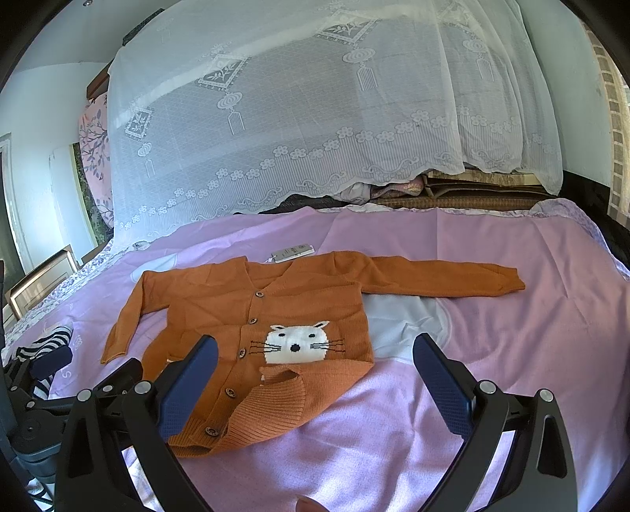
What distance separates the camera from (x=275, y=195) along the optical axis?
2.596ft

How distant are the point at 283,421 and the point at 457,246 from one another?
41.0cm

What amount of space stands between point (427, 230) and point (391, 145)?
30.9 centimetres

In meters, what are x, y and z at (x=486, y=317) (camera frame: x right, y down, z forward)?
(0.215, 0.064, 0.251)

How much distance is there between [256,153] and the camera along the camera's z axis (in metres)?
0.728

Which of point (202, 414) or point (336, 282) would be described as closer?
point (202, 414)

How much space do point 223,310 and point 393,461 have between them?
0.302 meters

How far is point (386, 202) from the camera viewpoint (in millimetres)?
691

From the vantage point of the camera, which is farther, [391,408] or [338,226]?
[338,226]

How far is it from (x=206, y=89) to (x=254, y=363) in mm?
889

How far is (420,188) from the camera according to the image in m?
0.679

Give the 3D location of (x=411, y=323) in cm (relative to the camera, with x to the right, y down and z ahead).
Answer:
(11.4, 6.8, 27.6)

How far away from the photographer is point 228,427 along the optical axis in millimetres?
151

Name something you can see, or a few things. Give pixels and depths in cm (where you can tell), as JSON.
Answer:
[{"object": "paper tag", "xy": [293, 252]}, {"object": "small orange knitted cardigan", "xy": [252, 311], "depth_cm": 33.6}, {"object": "pink bedspread", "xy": [492, 335], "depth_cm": 22.3}, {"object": "black-and-white striped garment", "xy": [43, 347]}]

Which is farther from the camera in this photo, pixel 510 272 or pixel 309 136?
pixel 309 136

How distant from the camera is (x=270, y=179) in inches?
30.13

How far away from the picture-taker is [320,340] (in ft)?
0.857

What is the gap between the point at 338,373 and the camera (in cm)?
20.2
